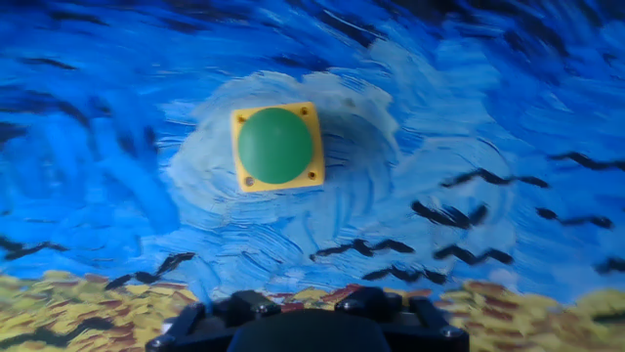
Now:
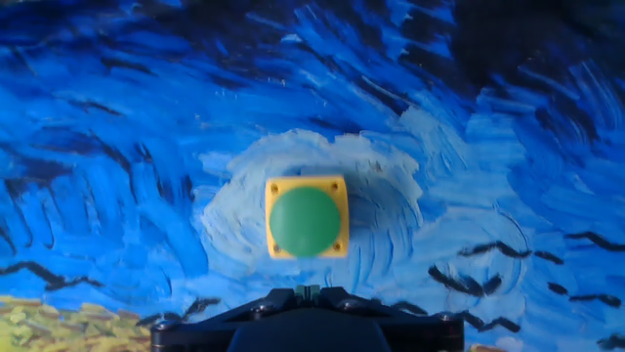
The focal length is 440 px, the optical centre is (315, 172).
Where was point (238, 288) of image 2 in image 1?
[214, 241]
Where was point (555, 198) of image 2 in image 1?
[533, 119]
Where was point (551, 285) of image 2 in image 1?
[539, 210]
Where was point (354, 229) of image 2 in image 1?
[331, 169]
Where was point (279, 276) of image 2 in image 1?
[256, 224]
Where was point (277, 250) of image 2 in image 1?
[249, 183]
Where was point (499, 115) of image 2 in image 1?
[468, 40]
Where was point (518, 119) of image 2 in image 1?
[487, 43]
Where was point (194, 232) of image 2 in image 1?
[162, 185]
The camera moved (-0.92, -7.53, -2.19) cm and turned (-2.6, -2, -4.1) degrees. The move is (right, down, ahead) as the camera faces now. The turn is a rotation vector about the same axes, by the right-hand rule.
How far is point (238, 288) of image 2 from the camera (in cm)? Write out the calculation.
In image 1: (214, 241)
Lens distortion: small
With the camera's turn undone = (214, 241) rotated by (2.6, 2, 4.1) degrees = (227, 214)
Shift in y = 214 - 288 = -74 px
Pixels from centre = 214 - 172 = 42 px
Depth = (focal length · move down - pixels from centre · move ahead) / shift = (440 · (-7.53) - 42 · (-2.19)) / (-74) = (-3313.2 - (-91.98)) / (-74) = -3221.22 / (-74) = 43.5 cm
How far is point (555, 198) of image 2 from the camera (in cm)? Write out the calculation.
In image 1: (533, 119)
Lens distortion: small
With the camera's turn undone = (533, 119) rotated by (2.6, 2, 4.1) degrees = (558, 114)
Shift in y = 114 - 198 = -84 px
Pixels from centre = 114 - 172 = -58 px
Depth = (focal length · move down - pixels from centre · move ahead) / shift = (440 · (-7.53) - (-58) · (-2.19)) / (-84) = (-3313.2 - 127.02) / (-84) = -3440.22 / (-84) = 41.0 cm
